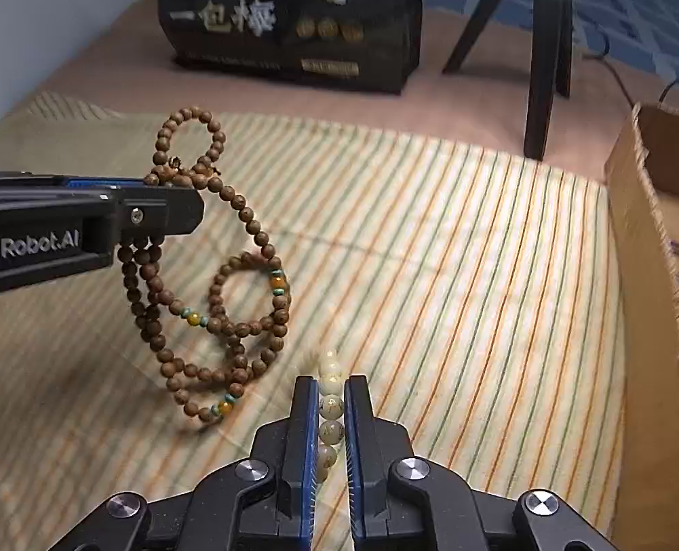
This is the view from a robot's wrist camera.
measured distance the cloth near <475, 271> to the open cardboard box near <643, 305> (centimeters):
8.9
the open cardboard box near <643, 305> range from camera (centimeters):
15.4
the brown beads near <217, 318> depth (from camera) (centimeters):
19.3
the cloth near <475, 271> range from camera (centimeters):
20.7
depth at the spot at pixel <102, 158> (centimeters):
27.9
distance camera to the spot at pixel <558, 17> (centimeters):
20.8
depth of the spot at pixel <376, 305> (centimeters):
19.9
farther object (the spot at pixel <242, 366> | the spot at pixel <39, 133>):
spot at pixel <39, 133>
